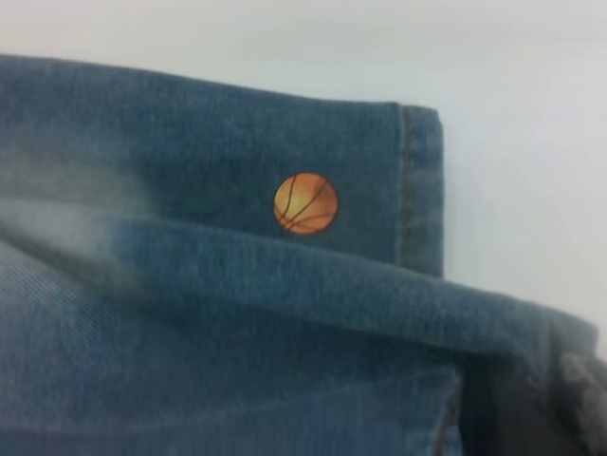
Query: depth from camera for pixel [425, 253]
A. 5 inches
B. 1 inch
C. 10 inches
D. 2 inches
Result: C
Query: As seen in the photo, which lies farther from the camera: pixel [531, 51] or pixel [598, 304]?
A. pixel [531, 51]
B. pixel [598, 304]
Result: A
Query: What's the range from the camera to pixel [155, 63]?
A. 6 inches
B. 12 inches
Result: B
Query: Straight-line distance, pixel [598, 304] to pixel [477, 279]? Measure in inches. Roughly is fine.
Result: 2 inches
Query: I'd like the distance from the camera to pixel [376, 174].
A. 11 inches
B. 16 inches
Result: A
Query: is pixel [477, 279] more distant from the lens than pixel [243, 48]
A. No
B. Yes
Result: A
